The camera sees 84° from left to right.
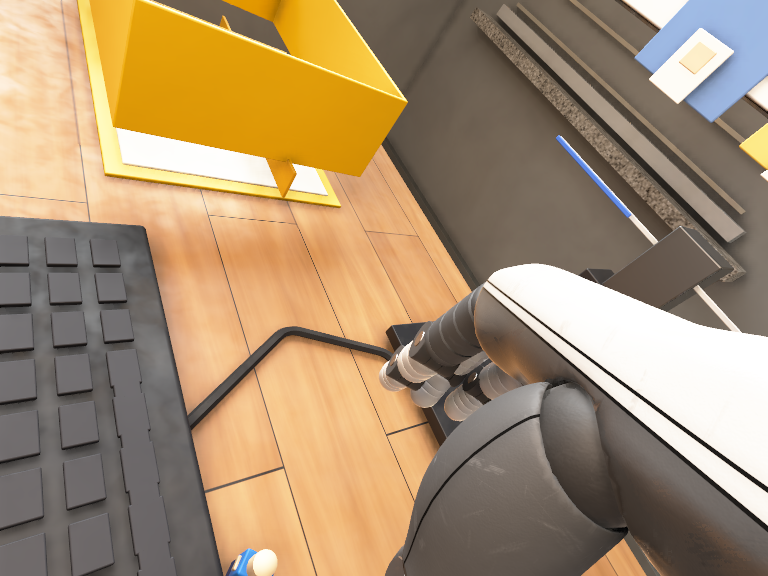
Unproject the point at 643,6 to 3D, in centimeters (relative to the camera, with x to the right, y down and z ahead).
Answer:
(24.7, -26.8, 40.8)

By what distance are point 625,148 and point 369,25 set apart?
132.3 cm

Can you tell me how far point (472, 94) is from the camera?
213.6cm

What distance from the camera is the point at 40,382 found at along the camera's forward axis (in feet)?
1.07

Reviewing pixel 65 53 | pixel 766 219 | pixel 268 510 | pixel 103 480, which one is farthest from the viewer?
pixel 766 219

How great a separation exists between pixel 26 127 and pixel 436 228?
1.91 m

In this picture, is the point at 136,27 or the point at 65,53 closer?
the point at 136,27

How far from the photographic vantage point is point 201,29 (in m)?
0.42

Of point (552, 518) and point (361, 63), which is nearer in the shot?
point (552, 518)

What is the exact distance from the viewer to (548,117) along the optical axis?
1.84m

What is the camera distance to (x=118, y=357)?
36.3 cm

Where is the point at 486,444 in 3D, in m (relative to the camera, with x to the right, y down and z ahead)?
(0.024, 0.037, 0.100)

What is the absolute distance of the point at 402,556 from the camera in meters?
0.12

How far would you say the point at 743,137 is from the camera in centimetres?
135.0

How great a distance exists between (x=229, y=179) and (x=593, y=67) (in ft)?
5.47

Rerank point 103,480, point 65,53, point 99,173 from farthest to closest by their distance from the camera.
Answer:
point 65,53 > point 99,173 > point 103,480

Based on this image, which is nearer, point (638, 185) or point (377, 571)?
point (377, 571)

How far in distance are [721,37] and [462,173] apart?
1868 millimetres

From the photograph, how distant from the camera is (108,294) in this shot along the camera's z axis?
1.285ft

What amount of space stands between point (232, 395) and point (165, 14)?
1.203 feet

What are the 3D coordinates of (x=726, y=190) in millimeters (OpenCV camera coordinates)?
(1105, -315, 1383)

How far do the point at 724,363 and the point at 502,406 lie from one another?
0.04 m

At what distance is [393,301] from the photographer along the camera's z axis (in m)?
0.65
